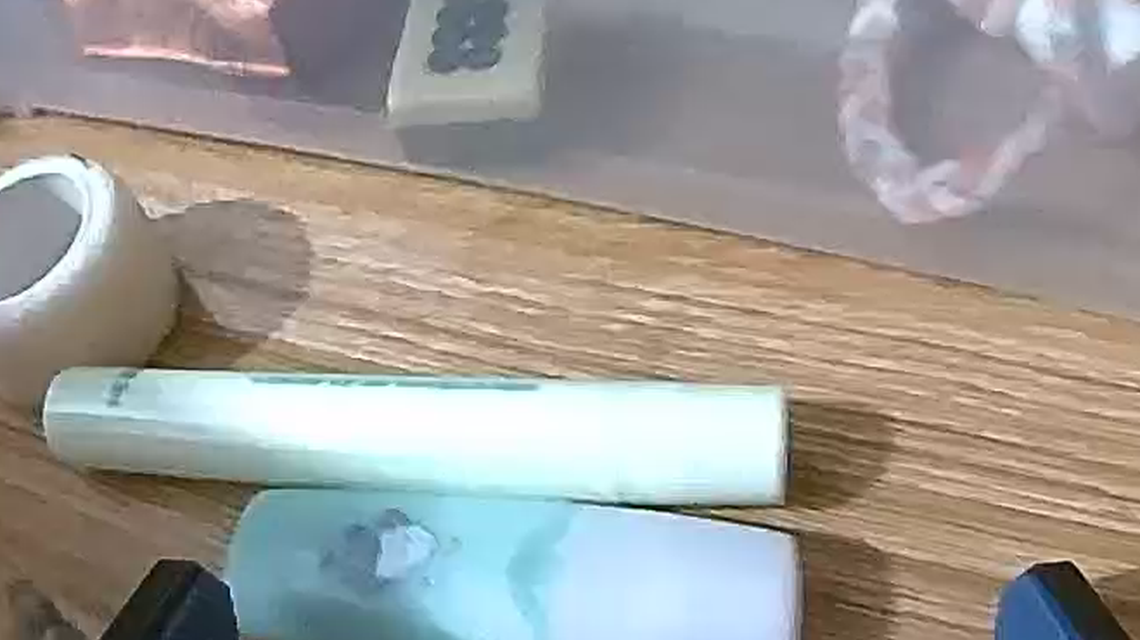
width of the white tube at (353, 433) in cm? Tell me briefly.
About 1.5 cm, judging by the image.
Is the white tube at (353, 433) farther from the camera than the tape roll at (26, 230), or is it the other way around? Answer in a sentence.
The tape roll lies farther out.
